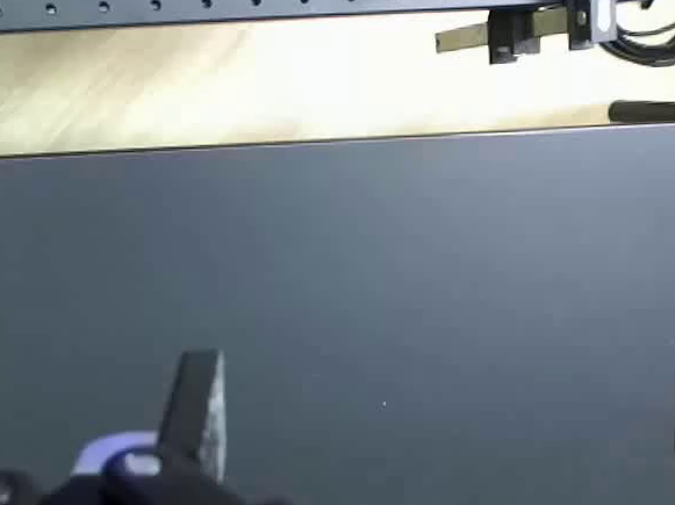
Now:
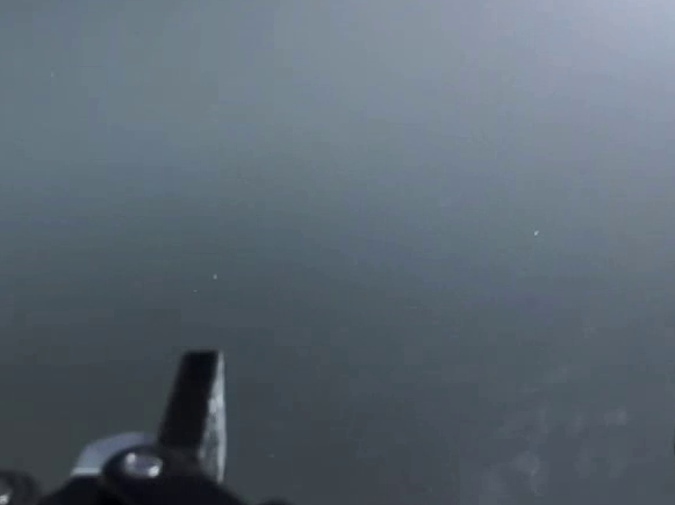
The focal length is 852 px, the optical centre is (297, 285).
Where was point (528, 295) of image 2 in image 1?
[390, 450]
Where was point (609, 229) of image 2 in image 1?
[459, 394]
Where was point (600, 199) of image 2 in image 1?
[451, 370]
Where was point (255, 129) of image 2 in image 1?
[155, 322]
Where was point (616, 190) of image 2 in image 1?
[464, 363]
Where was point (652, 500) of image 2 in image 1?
out of view
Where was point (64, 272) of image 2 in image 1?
out of view
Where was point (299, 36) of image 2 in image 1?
[193, 245]
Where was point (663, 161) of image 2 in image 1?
[504, 338]
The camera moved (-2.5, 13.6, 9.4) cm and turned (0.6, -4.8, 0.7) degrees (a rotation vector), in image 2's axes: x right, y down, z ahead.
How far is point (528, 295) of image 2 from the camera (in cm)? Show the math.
Same point in image 1: (390, 450)
Lens distortion: small
Corrected for the turn = (390, 450) rotated by (-0.6, 4.8, -0.7) degrees = (465, 460)
Shift in y = 460 - 295 = 165 px
Pixels from centre = 460 - 285 = 175 px
Depth = (focal length × move down - pixels from centre × move ahead) / shift = (852 × 13.6 - 175 × 9.4) / 165 = (11587.2 - 1645) / 165 = 9942.2 / 165 = 60.3 cm
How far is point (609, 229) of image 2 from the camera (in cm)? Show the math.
Same point in image 1: (459, 394)
Lens distortion: small
Corrected for the turn = (459, 394) rotated by (-0.6, 4.8, -0.7) degrees = (536, 403)
Shift in y = 403 - 229 = 174 px
Pixels from centre = 403 - 285 = 118 px
Depth = (focal length × move down - pixels from centre × move ahead) / shift = (852 × 13.6 - 118 × 9.4) / 174 = (11587.2 - 1109.2) / 174 = 10478 / 174 = 60.2 cm
